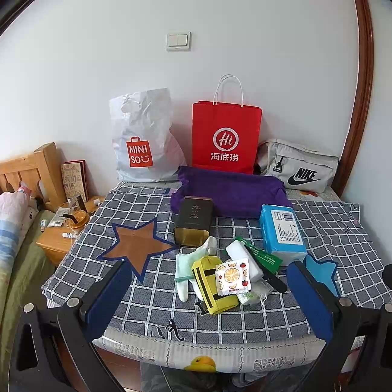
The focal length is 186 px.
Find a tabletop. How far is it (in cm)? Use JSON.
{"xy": [333, 241], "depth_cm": 45.4}
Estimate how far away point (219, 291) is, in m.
0.310
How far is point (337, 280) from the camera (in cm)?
35.0
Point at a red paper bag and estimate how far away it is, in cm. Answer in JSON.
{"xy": [226, 135], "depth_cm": 58.8}
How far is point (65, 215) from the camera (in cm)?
46.1
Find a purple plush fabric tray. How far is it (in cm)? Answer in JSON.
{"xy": [230, 189], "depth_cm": 63.1}
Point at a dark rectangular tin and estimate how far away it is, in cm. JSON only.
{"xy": [194, 220], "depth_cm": 41.2}
